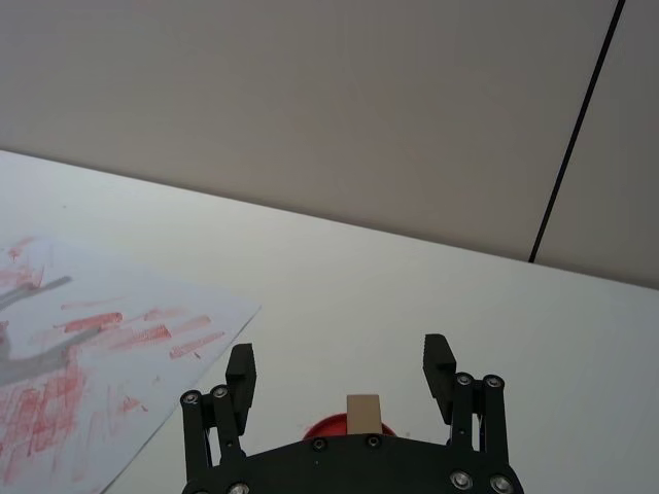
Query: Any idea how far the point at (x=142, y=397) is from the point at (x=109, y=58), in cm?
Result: roughly 40.7 centimetres
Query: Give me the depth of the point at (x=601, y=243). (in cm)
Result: The depth is 38.7 centimetres.
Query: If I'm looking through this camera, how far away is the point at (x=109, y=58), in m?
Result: It's about 0.473 metres away.
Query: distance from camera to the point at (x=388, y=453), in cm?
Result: Around 10.6 centimetres.
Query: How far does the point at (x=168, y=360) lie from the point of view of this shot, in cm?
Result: Looks like 29.5 centimetres.
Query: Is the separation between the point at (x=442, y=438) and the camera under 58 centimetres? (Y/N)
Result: Y
